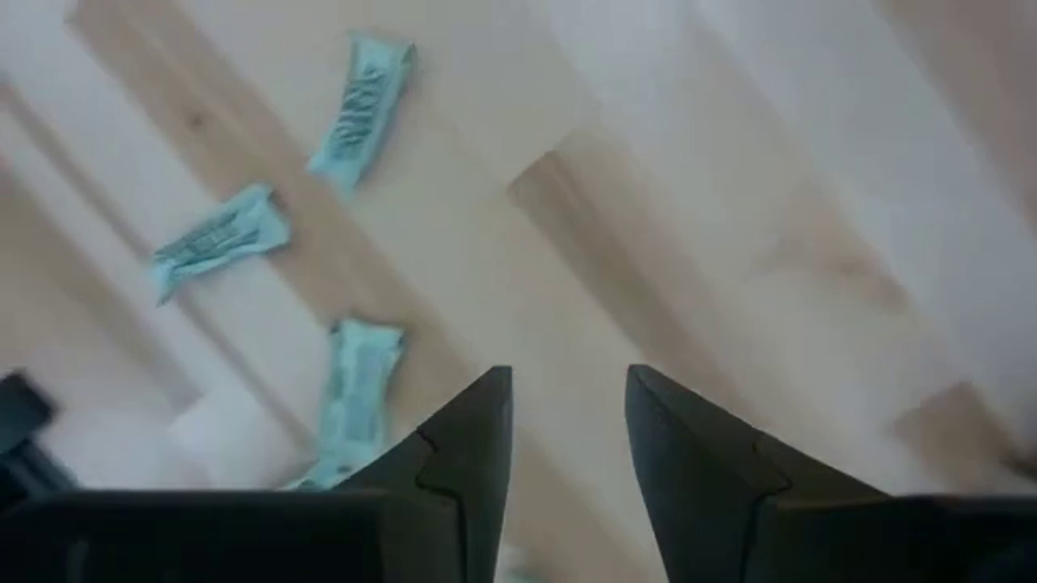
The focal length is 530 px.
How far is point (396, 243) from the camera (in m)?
0.199
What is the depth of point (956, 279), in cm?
18.3
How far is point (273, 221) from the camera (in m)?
0.198
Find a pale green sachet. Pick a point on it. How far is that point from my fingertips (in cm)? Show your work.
Where the fingertips would meet: at (571, 386), depth ~ 10.9 cm
Pale green sachet: at (247, 229), depth ~ 19.7 cm
Ahead = object depth - fingertip depth = 19.7 - 10.9 = 8.8 cm
Right of the fingertips ~ -11.3 cm
Down from the fingertips ~ -4.4 cm
Distance = sqrt(ahead**2 + right**2 + down**2) = sqrt(8.8**2 + (-11.3)**2 + (-4.4)**2) = 15.0 cm
